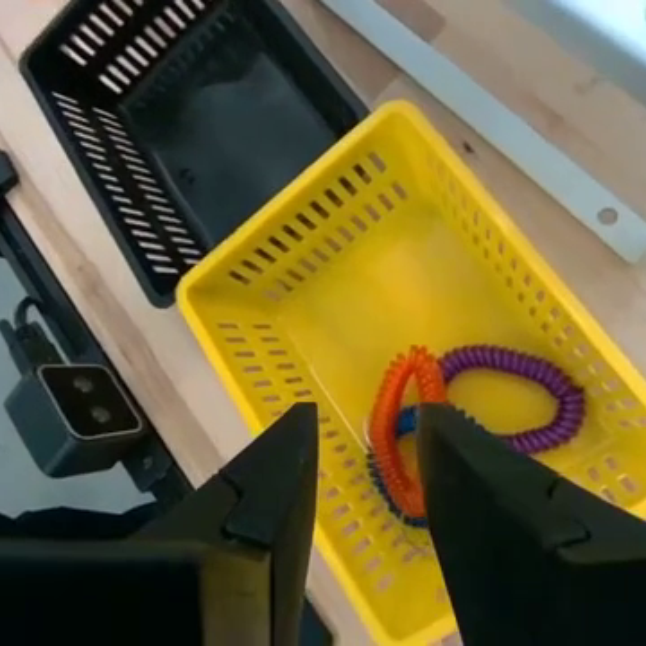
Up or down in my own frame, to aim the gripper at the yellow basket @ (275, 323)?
down
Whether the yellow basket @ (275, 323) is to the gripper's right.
no
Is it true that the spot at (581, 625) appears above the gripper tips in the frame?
no
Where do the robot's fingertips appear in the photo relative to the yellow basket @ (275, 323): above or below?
below
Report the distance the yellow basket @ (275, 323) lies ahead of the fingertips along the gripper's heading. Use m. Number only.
0.156
